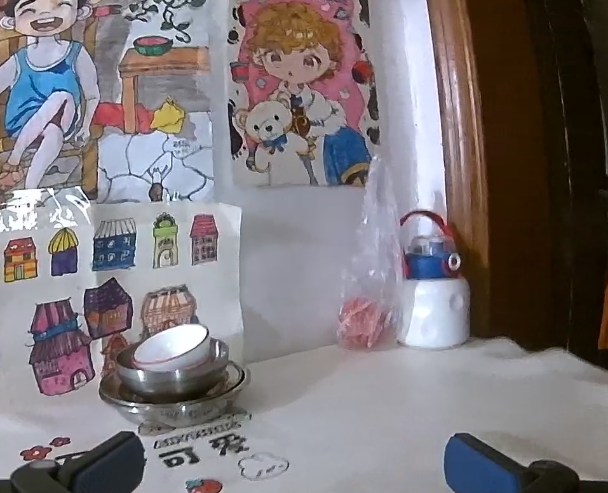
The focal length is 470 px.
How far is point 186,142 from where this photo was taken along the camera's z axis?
1.898ft

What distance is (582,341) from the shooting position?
82.2 centimetres

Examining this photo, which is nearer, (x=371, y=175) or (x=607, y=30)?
(x=371, y=175)

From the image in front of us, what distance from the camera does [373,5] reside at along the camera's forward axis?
2.438 feet

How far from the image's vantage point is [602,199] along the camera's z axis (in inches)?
31.84

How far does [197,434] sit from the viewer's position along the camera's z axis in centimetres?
41.1

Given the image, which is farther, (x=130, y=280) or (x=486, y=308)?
(x=486, y=308)

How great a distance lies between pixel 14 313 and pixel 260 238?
335 millimetres

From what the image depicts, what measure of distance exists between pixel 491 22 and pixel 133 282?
0.700 metres

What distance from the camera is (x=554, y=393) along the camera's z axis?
0.445m

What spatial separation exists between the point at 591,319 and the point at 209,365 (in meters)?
0.771

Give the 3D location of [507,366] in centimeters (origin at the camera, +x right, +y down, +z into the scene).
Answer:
(25.7, 14.3, 53.8)

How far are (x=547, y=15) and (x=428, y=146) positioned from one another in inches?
16.22

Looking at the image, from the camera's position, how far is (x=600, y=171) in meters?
0.806

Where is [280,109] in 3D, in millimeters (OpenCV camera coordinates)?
(-32, -197, 653)

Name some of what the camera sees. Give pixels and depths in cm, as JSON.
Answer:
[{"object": "stacked bowls", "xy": [178, 368], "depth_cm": 44.9}]

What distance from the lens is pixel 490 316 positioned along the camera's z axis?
69.4 cm

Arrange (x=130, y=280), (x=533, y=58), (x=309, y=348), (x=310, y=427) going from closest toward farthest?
(x=310, y=427)
(x=130, y=280)
(x=309, y=348)
(x=533, y=58)
